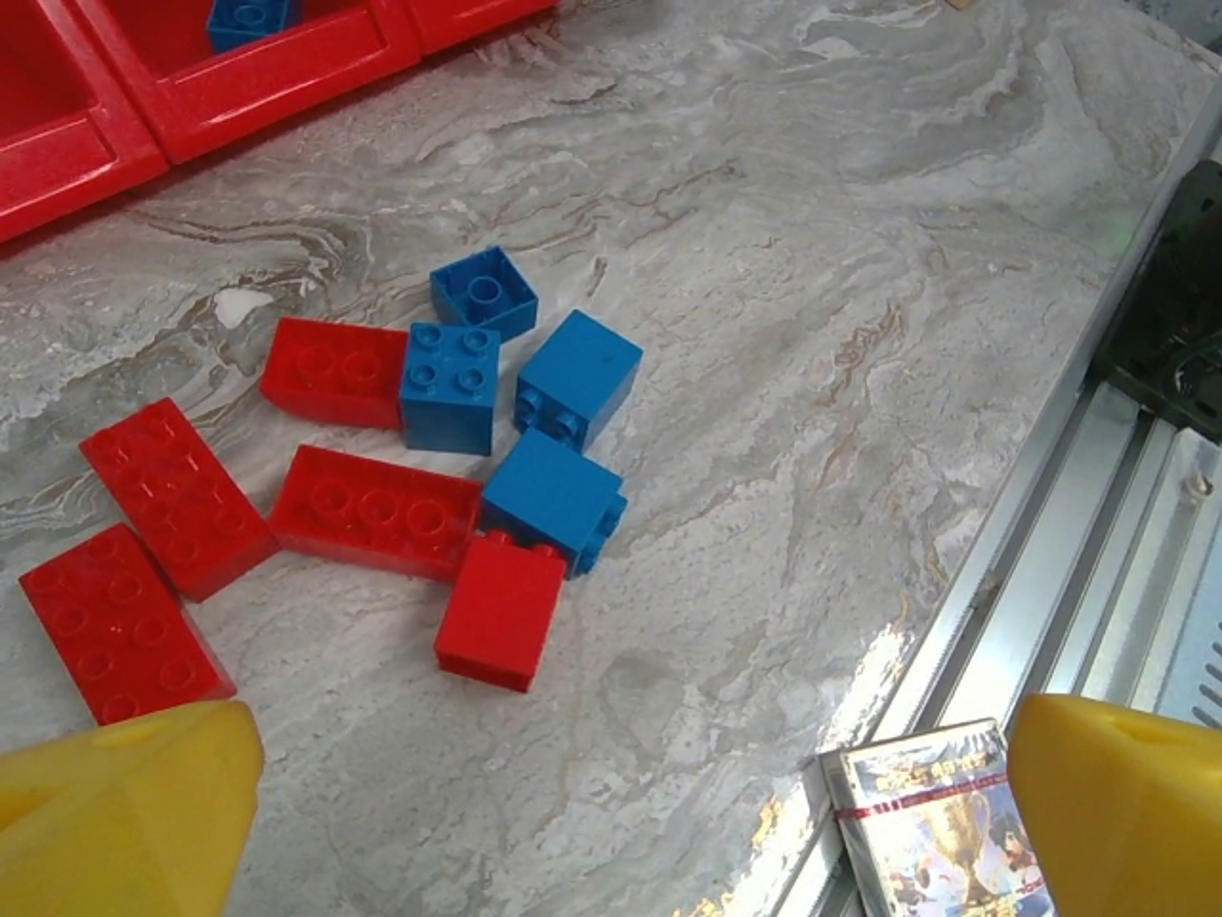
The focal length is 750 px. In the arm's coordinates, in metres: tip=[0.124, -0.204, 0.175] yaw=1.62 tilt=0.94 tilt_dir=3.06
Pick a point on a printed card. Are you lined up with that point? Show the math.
Printed card: pixel (936, 812)
Where the gripper would land if it went straight down: (545, 809)
Error right in the image ≈ 0.124 m
Error up in the image ≈ -0.002 m
Image right, in the arm's axes = (cos(yaw), sin(yaw)) = (cos(1.62), sin(1.62)) = (-0.049, 0.999)
Image up, in the arm's axes = (-sin(yaw), cos(yaw)) = (-0.999, -0.049)
Move = error right · image right + error up · image up = 0.124 · (-0.049, 0.999) + (-0.002) · (-0.999, -0.049) = (-0.004, 0.124) m
Target = tip + move = (0.124, -0.204) + (-0.004, 0.124) = (0.120, -0.080) m
Distance to move = √((-0.004)² + 0.124²) = 0.124 m
Lined up (within 0.02 m)? 0.124 ≥ 0.02, so no
